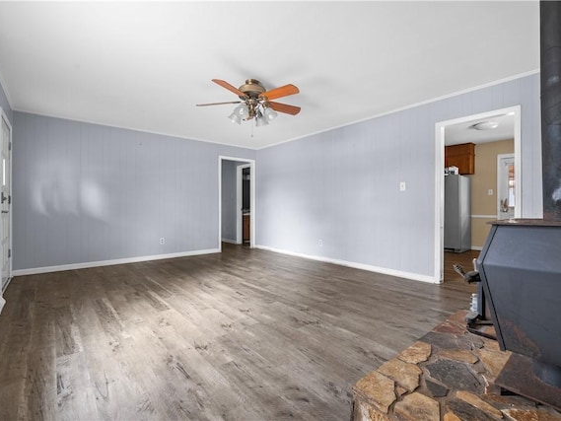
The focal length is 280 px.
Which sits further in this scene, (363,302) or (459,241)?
(459,241)

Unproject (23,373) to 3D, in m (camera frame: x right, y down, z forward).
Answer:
(-1.58, 1.00, 1.77)

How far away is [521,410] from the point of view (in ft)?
2.77

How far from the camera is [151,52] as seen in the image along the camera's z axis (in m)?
2.55

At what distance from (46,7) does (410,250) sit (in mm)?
4365

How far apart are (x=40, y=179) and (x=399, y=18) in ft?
16.9

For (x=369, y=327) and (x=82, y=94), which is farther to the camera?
(x=82, y=94)

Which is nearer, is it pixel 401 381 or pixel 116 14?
pixel 401 381

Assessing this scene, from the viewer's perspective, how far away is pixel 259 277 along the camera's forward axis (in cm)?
398

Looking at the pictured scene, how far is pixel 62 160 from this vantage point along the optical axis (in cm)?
450

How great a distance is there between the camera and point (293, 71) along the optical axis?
9.29 feet

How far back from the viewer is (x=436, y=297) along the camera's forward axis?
2.99 meters

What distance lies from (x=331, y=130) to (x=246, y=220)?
3.50m

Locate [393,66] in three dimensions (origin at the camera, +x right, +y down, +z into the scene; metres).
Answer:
(1.14, -1.44, 2.70)

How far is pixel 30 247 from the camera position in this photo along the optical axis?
425cm

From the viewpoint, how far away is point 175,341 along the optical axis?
2145mm

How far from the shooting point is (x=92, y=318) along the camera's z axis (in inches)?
102

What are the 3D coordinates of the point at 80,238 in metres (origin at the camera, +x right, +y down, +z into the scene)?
(-3.25, 0.45, 4.64)

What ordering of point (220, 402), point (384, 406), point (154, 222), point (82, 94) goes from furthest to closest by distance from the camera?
point (154, 222), point (82, 94), point (220, 402), point (384, 406)

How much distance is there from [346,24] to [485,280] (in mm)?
2076

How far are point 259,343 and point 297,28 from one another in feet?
8.04

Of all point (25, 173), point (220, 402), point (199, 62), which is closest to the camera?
point (220, 402)

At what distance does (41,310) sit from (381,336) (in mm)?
3207
